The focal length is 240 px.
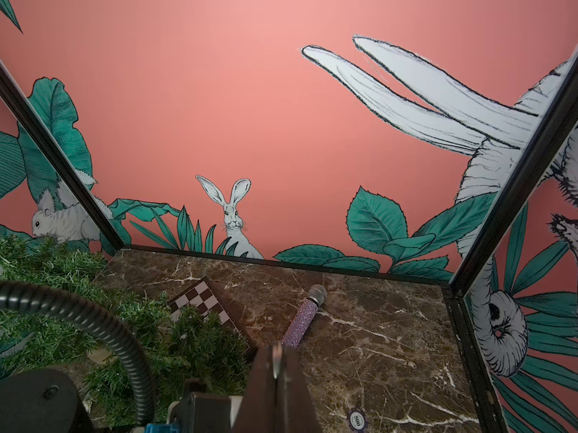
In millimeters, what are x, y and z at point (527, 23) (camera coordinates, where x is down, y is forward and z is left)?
(-272, 401, -358)

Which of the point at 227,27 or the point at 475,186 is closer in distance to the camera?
the point at 227,27

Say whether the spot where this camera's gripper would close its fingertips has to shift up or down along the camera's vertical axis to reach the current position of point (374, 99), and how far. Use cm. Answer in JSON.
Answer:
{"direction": "up", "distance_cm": 27.1}

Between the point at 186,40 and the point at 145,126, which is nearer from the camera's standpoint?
the point at 186,40

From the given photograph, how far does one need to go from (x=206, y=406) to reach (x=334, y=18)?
0.54 metres

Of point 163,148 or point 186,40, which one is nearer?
point 186,40

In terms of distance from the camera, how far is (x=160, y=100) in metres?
0.58

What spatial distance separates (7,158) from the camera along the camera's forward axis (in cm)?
60.7

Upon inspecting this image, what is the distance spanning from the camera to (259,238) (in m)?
0.80

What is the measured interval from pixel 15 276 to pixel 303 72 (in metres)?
0.66

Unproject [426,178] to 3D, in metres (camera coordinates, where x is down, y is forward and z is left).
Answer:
(-0.079, 0.578, -0.309)

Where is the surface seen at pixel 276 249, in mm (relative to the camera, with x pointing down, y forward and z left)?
(105, 813, 45)

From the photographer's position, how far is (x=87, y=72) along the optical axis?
22.16 inches

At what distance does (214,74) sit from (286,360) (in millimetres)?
578

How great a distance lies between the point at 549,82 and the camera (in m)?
0.43

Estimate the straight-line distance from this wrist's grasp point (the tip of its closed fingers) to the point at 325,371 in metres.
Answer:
0.55

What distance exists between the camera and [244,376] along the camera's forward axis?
1.246 ft

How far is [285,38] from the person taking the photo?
470 mm

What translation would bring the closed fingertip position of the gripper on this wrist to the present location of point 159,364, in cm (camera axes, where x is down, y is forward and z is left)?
(8.7, 13.8, 12.4)

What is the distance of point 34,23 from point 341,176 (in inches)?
30.55

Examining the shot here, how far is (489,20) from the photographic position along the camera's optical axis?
40.7 cm

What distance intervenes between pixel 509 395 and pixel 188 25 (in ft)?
3.13

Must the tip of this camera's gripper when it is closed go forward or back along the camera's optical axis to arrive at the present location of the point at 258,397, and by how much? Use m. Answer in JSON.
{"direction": "back", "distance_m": 0.028}

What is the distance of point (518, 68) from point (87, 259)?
86.9 cm

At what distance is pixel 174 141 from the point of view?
638mm

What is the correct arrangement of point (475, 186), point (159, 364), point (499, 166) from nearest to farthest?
point (159, 364)
point (499, 166)
point (475, 186)

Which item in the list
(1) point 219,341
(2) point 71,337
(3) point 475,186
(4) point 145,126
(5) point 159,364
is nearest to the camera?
(5) point 159,364
